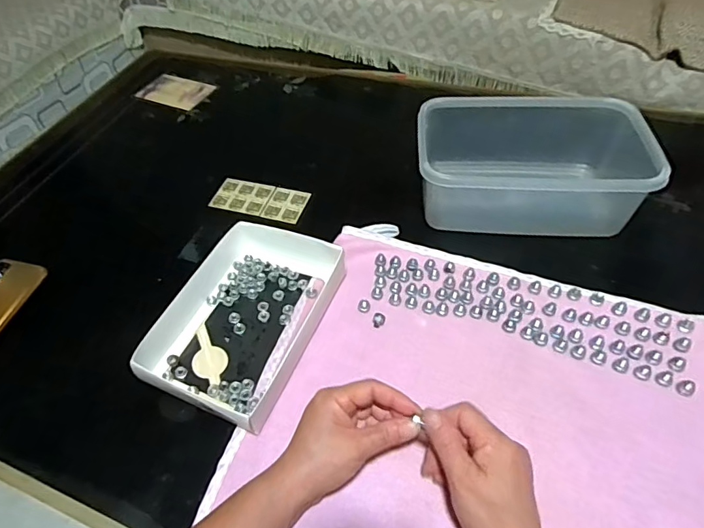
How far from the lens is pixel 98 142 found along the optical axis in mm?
716

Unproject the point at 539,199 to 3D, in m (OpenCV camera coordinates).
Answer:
(0.217, -0.076, 0.611)

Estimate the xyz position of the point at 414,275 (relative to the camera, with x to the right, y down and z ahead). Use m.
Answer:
(0.064, 0.013, 0.542)

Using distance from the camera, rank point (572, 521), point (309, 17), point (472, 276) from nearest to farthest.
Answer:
point (572, 521)
point (472, 276)
point (309, 17)

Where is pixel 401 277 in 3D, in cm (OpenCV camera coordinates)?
(5.1, 1.5, 54.1)

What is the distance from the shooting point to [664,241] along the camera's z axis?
59.2cm

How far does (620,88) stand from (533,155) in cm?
64.5

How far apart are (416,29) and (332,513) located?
3.729ft

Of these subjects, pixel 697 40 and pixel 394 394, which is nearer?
pixel 394 394

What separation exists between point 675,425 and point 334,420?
282 mm

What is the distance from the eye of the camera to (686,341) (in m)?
0.484

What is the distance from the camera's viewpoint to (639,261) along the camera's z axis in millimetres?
583

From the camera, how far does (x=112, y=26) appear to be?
132.3 cm

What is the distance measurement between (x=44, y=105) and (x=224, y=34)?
519mm

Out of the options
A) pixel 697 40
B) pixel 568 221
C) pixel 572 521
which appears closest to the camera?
pixel 572 521

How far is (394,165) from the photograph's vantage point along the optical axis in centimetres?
66.7

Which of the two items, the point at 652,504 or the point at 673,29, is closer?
the point at 652,504

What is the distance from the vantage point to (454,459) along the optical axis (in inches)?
13.91

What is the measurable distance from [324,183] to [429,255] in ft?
0.602

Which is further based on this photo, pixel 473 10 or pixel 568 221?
pixel 473 10

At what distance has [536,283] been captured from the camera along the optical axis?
528mm

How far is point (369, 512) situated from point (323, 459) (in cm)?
6.3

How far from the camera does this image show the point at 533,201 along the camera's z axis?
609mm
